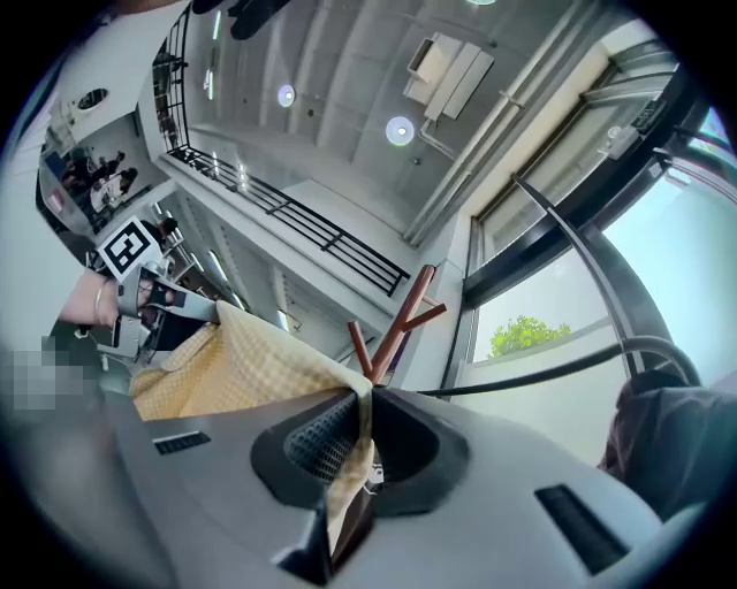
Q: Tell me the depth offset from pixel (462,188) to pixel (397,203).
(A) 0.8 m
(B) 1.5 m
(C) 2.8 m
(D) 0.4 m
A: (B)
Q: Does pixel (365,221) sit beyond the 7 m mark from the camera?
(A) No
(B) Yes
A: (A)
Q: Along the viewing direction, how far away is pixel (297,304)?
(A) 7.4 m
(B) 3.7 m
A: (B)
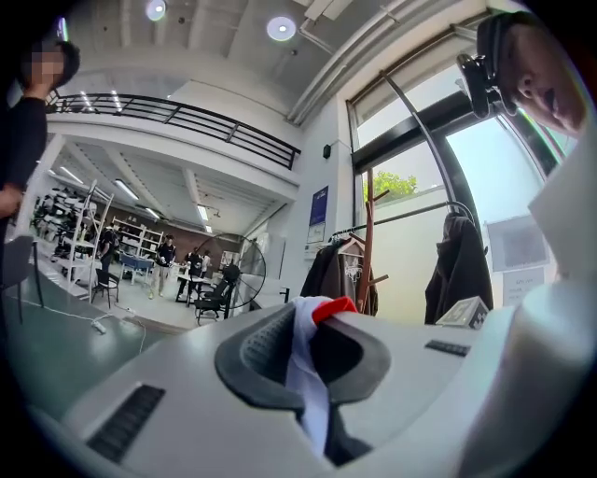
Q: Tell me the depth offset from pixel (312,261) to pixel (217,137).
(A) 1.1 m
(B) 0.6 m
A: (B)
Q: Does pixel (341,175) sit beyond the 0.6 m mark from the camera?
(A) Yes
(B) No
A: (A)
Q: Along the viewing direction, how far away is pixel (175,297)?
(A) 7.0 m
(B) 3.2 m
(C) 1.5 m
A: (B)
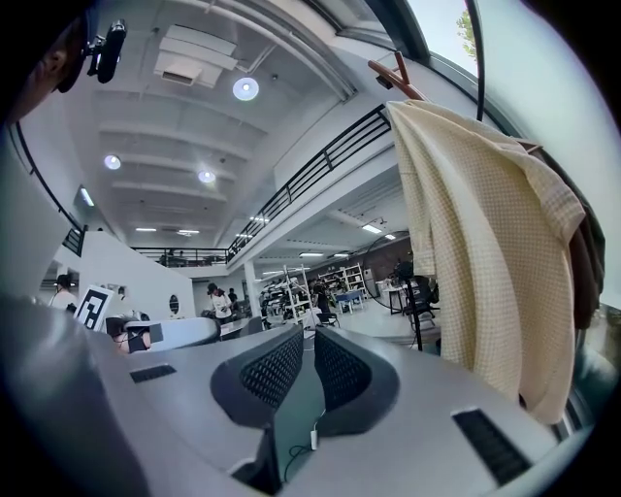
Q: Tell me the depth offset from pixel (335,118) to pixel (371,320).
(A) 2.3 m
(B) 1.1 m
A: (B)
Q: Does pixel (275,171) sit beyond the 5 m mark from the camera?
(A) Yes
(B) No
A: (B)
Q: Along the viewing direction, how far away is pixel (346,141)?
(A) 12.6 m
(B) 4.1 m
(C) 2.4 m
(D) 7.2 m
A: (C)
